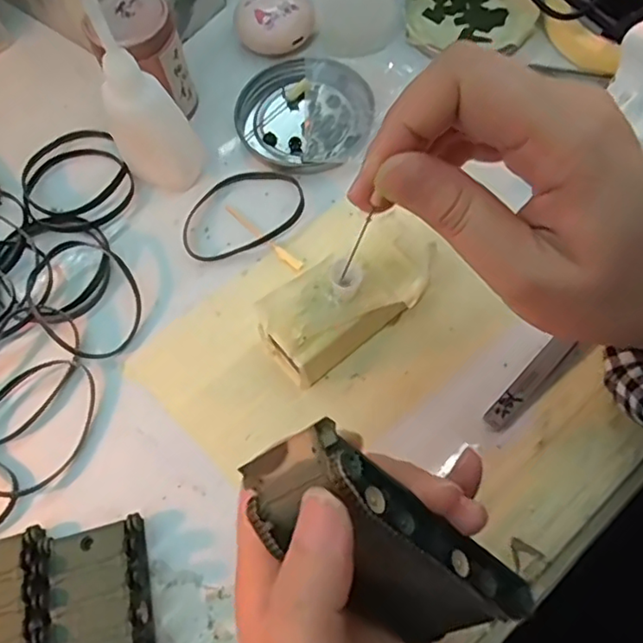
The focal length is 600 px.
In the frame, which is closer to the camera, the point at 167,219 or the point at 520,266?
the point at 520,266

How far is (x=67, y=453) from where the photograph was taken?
28.1 cm

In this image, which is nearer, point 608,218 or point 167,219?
point 608,218

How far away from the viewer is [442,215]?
182 mm

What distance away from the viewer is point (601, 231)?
0.552 feet

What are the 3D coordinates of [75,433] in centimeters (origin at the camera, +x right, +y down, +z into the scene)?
(-11.7, 5.3, 28.5)

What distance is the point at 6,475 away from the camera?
0.908 ft

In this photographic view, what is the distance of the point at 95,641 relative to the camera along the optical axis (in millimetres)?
235

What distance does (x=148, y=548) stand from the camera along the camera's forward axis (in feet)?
0.858

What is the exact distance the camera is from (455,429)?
0.275 meters

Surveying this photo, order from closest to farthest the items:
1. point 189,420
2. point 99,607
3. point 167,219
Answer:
point 99,607, point 189,420, point 167,219

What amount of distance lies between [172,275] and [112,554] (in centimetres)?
13.7

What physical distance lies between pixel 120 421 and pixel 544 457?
0.645 feet

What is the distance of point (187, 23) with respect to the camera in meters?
0.382

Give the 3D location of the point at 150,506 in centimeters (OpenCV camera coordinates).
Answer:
(-7.7, 8.3, 26.9)

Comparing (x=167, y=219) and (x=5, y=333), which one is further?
(x=167, y=219)

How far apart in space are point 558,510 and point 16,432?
0.251m

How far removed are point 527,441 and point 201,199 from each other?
0.690 ft

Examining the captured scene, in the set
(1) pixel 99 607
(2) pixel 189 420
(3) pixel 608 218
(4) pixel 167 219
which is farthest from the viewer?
(4) pixel 167 219

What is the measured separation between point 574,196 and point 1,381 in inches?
10.79

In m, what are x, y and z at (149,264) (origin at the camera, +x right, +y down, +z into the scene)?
(-0.092, -0.031, 0.316)

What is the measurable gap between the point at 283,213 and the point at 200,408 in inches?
4.50

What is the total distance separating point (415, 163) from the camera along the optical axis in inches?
6.92
